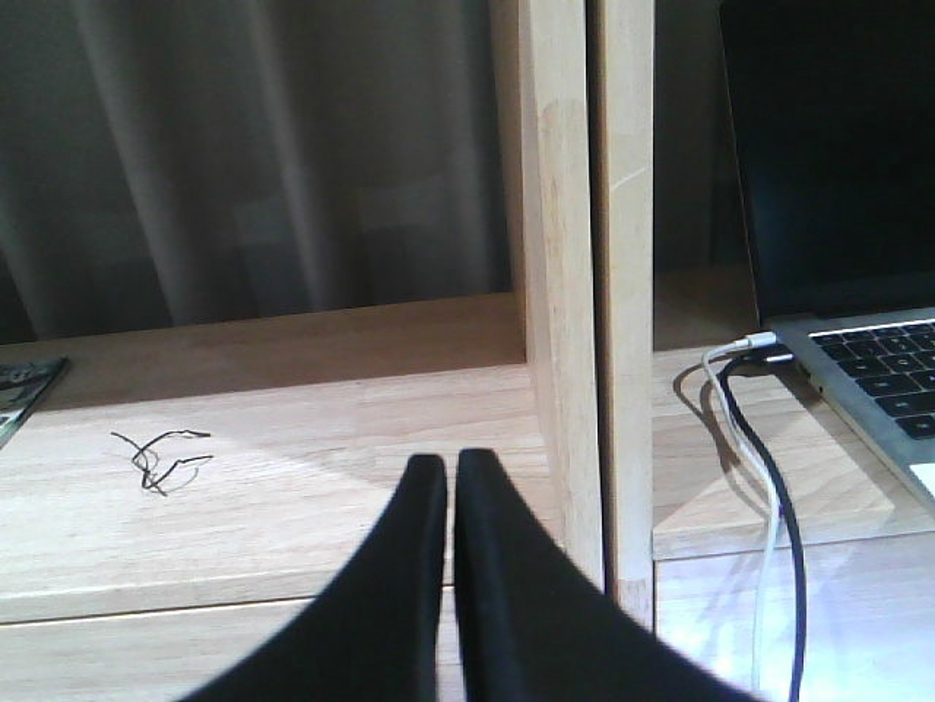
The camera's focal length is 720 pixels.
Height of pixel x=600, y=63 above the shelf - 21 centimeters
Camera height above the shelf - 24 centimeters
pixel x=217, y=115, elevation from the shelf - 16 centimeters
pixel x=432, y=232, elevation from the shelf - 3 centimeters
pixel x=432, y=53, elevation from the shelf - 19 centimeters
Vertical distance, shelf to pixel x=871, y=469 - 0 centimeters
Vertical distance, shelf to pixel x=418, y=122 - 13 centimeters
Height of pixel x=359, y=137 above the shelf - 13 centimeters
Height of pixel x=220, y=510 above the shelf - 0 centimeters
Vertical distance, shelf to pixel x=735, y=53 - 18 centimeters
